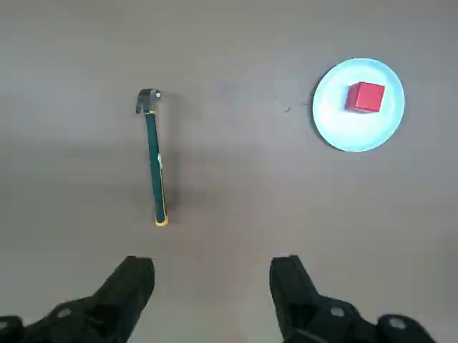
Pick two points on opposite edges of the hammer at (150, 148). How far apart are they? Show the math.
Physical size ≈ 22.1 cm
Edges: (147, 88), (153, 200)
Size in the image = √((153 - 147)² + (200 - 88)²) = 112 px
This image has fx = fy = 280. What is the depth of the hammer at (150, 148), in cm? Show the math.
Distance = focal length × physical size / size in the image = 280 × 22.1 / 112 = 55.2 cm
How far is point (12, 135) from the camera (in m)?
0.585
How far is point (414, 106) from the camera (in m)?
0.567
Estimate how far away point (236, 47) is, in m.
0.551
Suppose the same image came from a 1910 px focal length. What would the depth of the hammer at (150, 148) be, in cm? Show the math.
Distance = focal length × physical size / size in the image = 1910 × 22.1 / 112 = 376.9 cm
